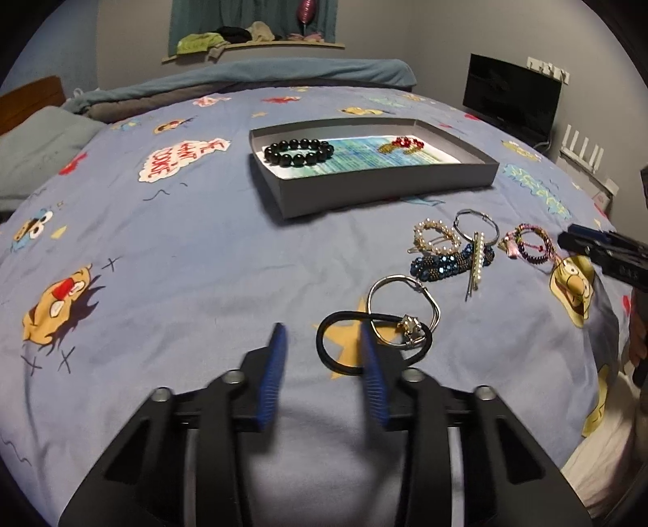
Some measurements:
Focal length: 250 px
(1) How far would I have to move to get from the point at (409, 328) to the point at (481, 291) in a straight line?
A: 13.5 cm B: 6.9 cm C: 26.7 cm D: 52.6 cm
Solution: B
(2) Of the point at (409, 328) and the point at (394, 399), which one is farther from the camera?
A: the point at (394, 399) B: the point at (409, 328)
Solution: B
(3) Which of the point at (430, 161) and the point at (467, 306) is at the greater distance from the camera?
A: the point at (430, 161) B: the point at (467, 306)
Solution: A
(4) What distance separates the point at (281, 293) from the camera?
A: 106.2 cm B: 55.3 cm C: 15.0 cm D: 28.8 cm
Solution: C
